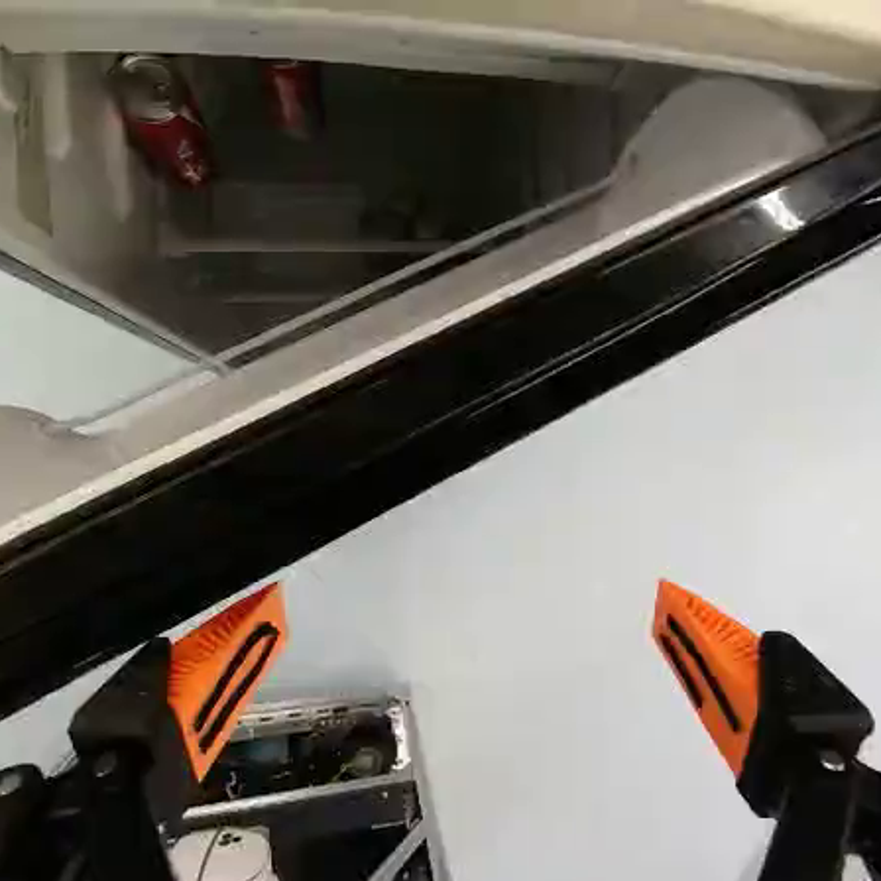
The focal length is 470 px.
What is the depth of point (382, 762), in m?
0.823
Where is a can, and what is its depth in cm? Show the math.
Location: (156, 99)
Edges: (126, 132), (197, 109)
Apparent size = √((197 - 126)² + (132 - 109)²) = 75 px
Real size ≈ 6.2 cm
Depth = focal length × real size / apparent size = 470 × 6.2 / 75 = 38.9 cm
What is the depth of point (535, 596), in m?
1.005
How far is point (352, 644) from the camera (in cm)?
92.2
